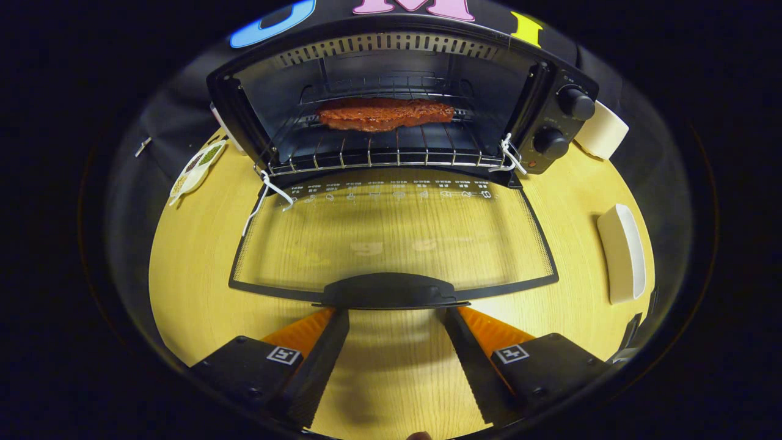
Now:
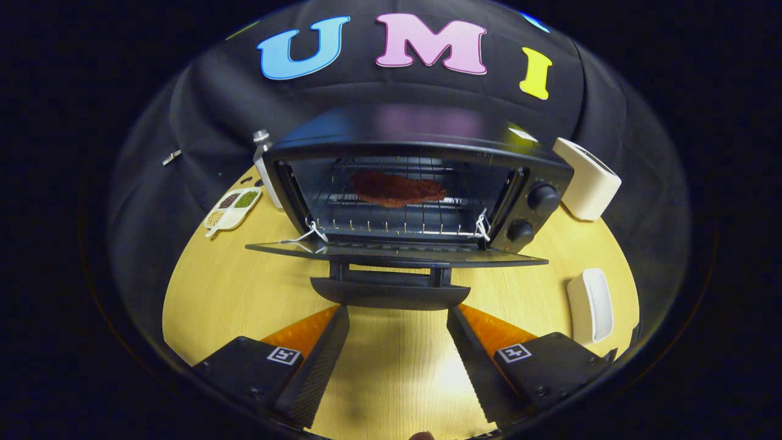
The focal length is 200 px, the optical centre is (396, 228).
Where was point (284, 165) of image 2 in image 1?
[230, 80]
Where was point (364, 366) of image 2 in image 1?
[362, 344]
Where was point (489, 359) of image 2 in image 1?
on the gripper
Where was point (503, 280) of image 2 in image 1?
[532, 209]
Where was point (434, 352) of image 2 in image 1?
hidden
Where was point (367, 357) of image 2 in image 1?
[364, 331]
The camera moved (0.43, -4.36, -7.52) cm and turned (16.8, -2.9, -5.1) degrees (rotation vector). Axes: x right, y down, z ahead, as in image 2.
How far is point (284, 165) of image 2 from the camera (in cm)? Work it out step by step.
Match in image 1: (230, 80)
Lens distortion: too large to triangulate
Depth ≈ 17.4 cm
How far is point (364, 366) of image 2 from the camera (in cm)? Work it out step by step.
Match in image 1: (362, 344)
Lens distortion: too large to triangulate
Depth ≈ 17.2 cm
